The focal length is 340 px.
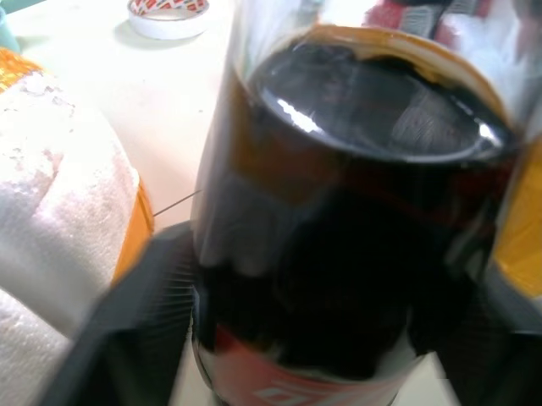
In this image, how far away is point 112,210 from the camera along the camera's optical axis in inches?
5.31

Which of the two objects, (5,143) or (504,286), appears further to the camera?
(5,143)

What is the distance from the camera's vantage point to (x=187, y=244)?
0.248 ft

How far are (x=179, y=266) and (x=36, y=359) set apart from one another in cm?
5.9

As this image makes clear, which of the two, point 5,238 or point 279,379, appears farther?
point 5,238

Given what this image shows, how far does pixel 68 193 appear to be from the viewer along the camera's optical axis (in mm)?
110

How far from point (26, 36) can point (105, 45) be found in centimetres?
7.9

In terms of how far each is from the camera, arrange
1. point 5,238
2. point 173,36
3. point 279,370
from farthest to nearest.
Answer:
point 173,36, point 5,238, point 279,370

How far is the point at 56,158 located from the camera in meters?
0.107

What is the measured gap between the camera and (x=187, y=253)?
7.3 cm

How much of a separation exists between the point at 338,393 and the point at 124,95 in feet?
0.926

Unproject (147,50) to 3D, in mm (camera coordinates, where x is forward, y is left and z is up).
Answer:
(330, 123, 155)

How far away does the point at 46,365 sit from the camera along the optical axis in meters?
0.094

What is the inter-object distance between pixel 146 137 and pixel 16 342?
0.180 metres

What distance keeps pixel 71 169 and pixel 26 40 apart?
1.031 feet

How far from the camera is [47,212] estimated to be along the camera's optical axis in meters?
0.100

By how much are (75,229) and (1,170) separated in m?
0.030

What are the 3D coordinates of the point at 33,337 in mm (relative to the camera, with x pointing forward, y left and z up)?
(91, 66, -37)

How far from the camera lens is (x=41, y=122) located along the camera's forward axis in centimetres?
10.7

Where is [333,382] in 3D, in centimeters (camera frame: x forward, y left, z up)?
(6.3, -1.2, -3.4)

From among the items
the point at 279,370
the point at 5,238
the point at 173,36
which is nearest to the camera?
the point at 279,370

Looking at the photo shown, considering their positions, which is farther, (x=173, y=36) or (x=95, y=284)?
(x=173, y=36)

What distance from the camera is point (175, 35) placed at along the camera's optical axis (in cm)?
34.7
